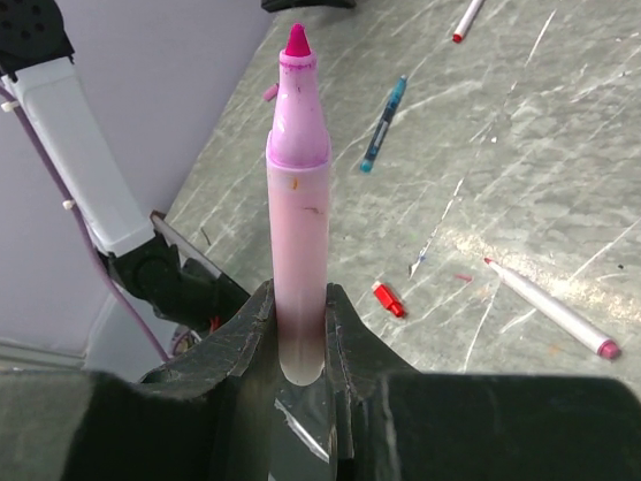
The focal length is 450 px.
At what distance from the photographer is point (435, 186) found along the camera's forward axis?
43.2cm

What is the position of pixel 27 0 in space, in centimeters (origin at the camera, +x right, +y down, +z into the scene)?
(-24.6, -20.1, 37.3)

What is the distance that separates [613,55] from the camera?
36.3 cm

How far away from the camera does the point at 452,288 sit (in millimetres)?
383

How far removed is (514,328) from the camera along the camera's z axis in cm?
33.8

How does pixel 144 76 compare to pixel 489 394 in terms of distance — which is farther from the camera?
pixel 144 76

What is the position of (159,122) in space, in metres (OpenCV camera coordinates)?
(-0.271, -0.199, 0.756)

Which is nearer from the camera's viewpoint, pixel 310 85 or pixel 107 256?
pixel 310 85

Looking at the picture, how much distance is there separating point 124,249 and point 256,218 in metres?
0.18

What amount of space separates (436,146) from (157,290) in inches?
13.23

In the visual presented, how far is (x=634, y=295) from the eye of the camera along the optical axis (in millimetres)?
296

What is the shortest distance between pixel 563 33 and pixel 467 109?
10.1 cm

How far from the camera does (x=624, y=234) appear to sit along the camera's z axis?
0.31 metres

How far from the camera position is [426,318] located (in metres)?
0.39

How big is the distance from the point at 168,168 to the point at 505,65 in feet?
1.88

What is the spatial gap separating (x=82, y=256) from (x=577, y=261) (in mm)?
723

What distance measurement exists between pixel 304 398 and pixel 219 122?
51.4cm

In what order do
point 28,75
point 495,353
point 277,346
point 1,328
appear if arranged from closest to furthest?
point 277,346
point 495,353
point 28,75
point 1,328

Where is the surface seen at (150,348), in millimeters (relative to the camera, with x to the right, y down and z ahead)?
(-249, 157, 657)

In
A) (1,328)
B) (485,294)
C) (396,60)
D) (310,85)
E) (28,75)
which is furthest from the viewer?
(1,328)

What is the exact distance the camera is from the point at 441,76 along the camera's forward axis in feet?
1.57

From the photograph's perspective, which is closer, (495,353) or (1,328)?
(495,353)

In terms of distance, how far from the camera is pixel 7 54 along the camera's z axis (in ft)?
1.24
